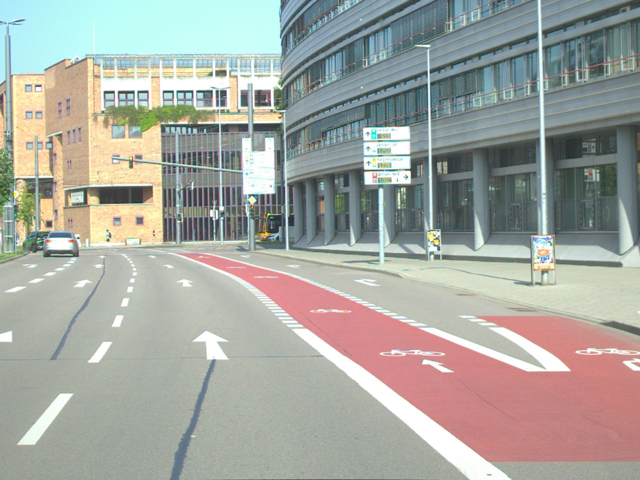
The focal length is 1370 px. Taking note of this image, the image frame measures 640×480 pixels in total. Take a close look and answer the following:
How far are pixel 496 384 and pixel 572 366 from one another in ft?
6.88

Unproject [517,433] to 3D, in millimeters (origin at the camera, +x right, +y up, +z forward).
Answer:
(1490, -1456, 10376)

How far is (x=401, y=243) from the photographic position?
64.6 meters

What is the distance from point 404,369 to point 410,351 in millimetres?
2301

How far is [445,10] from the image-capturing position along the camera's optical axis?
5628 cm

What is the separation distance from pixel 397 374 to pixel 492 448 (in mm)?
5163

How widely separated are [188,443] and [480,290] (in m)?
24.5

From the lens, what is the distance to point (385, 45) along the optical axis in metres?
64.8

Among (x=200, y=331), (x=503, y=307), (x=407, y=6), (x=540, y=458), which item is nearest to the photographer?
(x=540, y=458)

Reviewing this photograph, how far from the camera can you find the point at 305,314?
25.1 m

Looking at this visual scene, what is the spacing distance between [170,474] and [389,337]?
37.2 feet

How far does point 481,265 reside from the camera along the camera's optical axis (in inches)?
1797

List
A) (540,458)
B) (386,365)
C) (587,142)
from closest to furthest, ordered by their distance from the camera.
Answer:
1. (540,458)
2. (386,365)
3. (587,142)

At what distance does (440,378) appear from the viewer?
1416cm

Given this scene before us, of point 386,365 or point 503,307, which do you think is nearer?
point 386,365

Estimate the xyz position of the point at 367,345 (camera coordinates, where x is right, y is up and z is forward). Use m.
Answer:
(0.64, -1.40, 18.37)

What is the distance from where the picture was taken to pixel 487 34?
52.0m

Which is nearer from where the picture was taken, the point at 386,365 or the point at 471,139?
the point at 386,365

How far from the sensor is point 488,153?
174 feet

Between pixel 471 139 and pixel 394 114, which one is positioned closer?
pixel 471 139

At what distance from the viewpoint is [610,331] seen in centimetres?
2087

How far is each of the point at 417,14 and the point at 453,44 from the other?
487 centimetres

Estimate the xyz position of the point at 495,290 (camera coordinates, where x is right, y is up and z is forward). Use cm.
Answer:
(422, -121, 3302)
